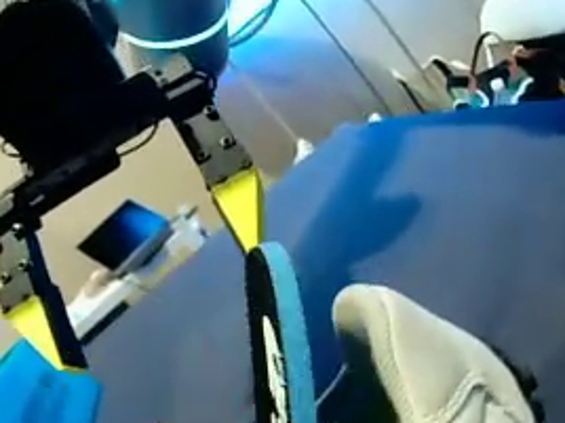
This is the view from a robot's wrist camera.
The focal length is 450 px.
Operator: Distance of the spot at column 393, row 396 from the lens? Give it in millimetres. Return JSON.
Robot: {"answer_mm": 100}
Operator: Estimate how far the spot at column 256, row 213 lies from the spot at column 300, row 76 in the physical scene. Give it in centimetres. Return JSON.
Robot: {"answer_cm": 202.8}
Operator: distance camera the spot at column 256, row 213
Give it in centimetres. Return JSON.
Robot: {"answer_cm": 16.9}
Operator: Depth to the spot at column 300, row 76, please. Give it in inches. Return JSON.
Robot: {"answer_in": 82.2}
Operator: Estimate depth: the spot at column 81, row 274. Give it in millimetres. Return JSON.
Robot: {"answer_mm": 2146}
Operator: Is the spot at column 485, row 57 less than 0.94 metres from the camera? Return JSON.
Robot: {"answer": false}
